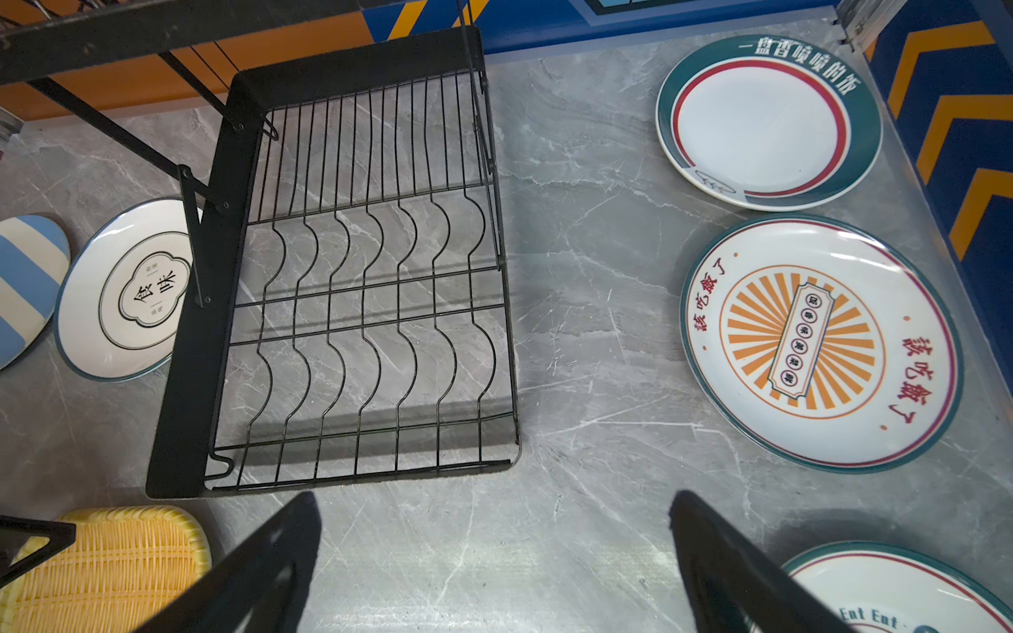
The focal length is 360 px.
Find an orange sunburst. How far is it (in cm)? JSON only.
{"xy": [820, 342], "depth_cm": 30.4}
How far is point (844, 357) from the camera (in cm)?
29.8
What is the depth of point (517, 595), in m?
0.282
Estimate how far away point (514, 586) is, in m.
0.285
